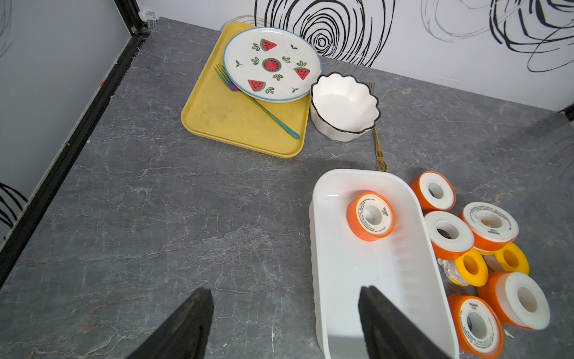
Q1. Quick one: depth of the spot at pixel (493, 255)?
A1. 33.9cm

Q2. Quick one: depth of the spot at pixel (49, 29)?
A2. 31.7cm

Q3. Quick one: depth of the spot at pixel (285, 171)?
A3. 35.7cm

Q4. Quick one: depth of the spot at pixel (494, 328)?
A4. 29.0cm

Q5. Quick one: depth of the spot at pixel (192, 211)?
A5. 30.6cm

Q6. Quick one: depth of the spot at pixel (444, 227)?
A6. 33.5cm

